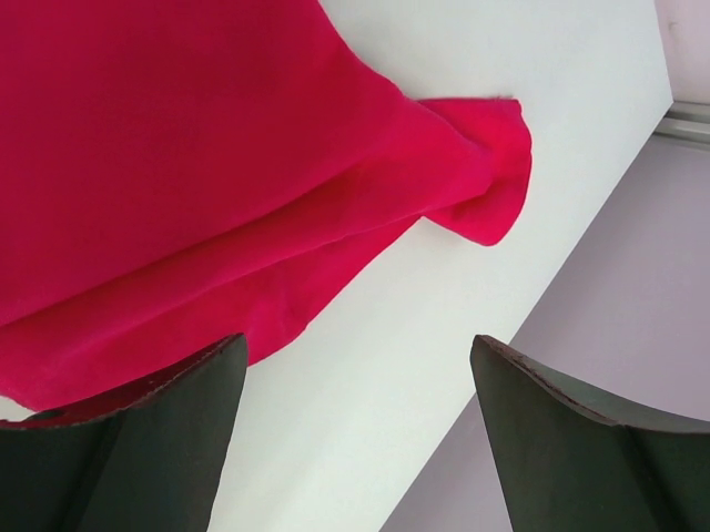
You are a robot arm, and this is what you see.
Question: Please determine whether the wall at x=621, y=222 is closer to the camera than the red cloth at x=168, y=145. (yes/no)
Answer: no

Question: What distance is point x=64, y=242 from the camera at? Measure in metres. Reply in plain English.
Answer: From the viewpoint of this photo, point x=64, y=242 is 0.16 metres away.

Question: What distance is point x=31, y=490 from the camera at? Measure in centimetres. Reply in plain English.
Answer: The camera is separated from point x=31, y=490 by 5 centimetres.

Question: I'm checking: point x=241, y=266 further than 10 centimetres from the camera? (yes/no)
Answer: yes

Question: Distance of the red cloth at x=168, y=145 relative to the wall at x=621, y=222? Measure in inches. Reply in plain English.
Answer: The real-world distance between the wall at x=621, y=222 and the red cloth at x=168, y=145 is approximately 16 inches.

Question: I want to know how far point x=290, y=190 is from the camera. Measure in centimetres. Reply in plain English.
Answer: Point x=290, y=190 lies at roughly 19 centimetres from the camera.

